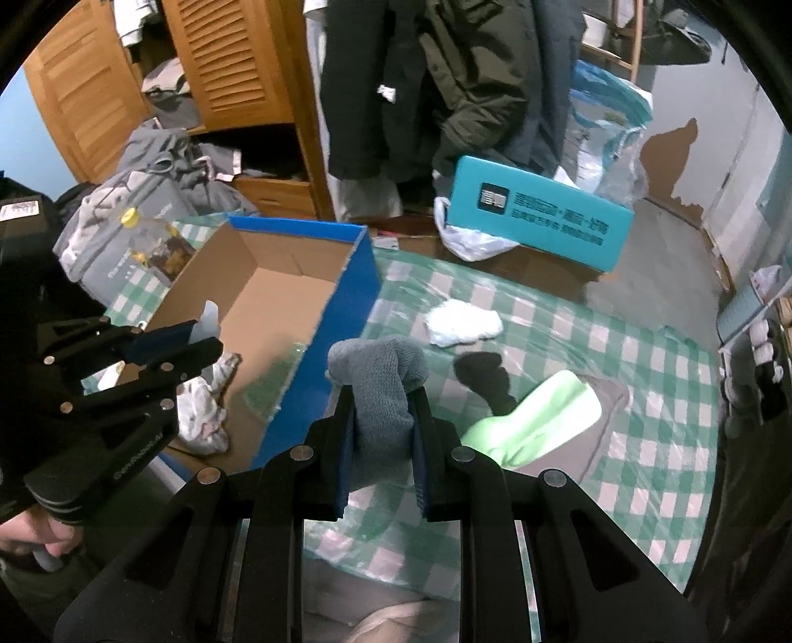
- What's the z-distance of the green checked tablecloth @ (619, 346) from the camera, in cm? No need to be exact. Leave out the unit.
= 33
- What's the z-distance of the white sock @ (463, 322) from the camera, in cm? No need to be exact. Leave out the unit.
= 34
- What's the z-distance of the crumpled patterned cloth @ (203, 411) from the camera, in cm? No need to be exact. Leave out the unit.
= 31
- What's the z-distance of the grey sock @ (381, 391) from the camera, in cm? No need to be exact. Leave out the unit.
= 10
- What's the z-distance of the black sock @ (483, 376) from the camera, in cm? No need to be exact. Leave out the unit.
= 32
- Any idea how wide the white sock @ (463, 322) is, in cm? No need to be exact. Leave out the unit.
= 5
